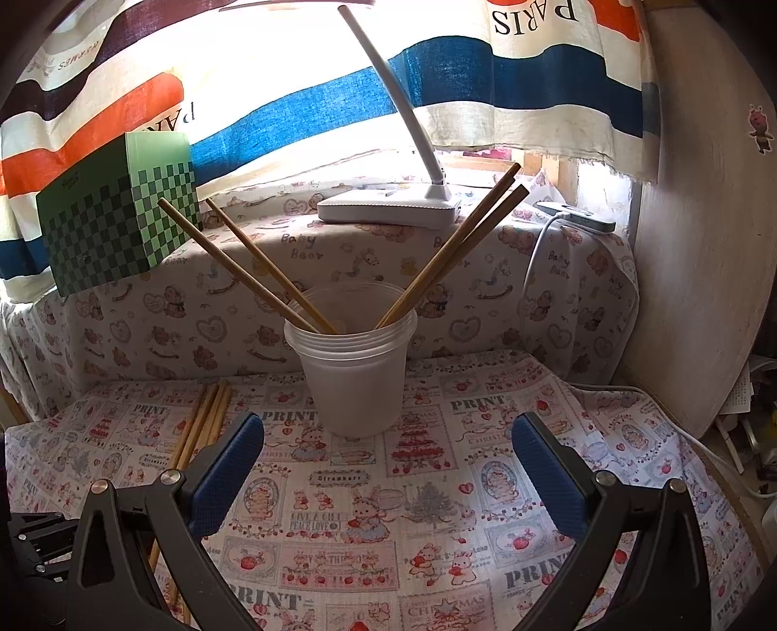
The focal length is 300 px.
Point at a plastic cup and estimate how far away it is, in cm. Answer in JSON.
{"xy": [354, 373], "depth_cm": 19.3}
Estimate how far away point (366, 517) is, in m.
0.171
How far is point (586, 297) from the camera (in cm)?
30.6
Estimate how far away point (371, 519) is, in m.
0.170
